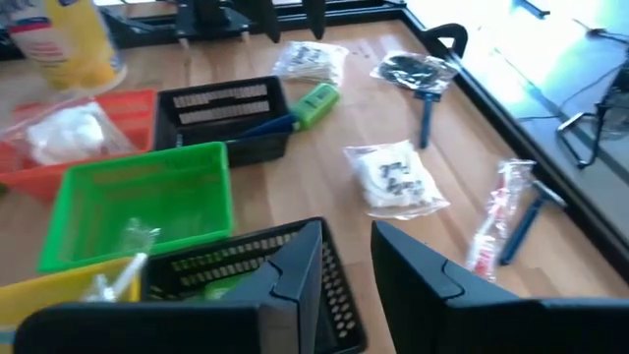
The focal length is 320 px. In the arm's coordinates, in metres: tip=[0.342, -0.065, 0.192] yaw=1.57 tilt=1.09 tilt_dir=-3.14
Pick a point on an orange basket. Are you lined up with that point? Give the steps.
Orange basket: at (33, 178)
Where the gripper would land, going straight down: below the picture
Gap right in the picture ≈ -0.299 m
Gap up in the picture ≈ 0.146 m
Picture right, in the arm's axes = (cos(yaw), sin(yaw)) = (cos(1.57), sin(1.57)) = (0.001, 1.000)
Picture up, in the arm's axes = (-sin(yaw), cos(yaw)) = (-1.000, 0.001)
Move = gap right * picture right + gap up * picture up = -0.299 * (0.001, 1.000) + 0.146 * (-1.000, 0.001) = (-0.146, -0.299) m
Target = tip + move = (0.342, -0.065) + (-0.146, -0.299) = (0.196, -0.364) m
Length of the move = sqrt((-0.146)^2 + (-0.299)^2) = 0.333 m
Lined up (within 0.02 m)? 0.333 >= 0.02, so no
